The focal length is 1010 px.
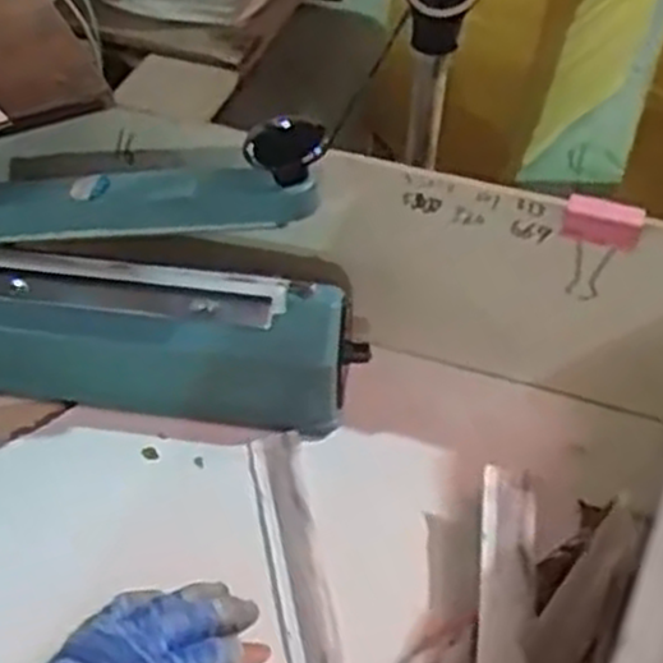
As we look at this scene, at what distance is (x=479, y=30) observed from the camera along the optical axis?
4.643 ft

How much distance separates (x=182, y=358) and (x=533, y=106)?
41.38 inches

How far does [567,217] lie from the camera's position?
1.946ft

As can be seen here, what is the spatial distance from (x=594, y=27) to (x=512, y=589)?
126.2 cm

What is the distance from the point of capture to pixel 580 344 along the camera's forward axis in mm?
650

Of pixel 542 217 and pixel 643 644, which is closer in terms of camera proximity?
pixel 643 644

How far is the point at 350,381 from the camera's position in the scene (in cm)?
66.0

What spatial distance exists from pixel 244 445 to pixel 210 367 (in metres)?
0.056

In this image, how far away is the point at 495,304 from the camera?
64.9 cm

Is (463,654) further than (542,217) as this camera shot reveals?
No

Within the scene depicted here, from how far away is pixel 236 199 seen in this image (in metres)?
0.545

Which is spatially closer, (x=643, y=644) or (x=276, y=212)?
(x=643, y=644)

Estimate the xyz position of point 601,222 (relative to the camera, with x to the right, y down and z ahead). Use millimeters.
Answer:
(149, -60, 590)

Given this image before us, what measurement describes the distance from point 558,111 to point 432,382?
43.61 inches

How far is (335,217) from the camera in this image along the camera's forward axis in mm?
629

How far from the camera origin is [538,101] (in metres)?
1.527

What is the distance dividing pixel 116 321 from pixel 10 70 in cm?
18.0

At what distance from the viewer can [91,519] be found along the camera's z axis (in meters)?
0.601

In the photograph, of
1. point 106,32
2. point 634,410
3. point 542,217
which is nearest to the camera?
point 542,217

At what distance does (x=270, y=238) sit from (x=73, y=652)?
28.0 centimetres

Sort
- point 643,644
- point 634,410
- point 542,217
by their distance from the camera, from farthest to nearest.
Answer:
point 634,410, point 542,217, point 643,644

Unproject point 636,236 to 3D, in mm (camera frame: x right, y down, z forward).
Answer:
(168, -52, 589)

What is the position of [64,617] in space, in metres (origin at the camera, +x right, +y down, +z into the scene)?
(-0.156, 0.167, 0.573)
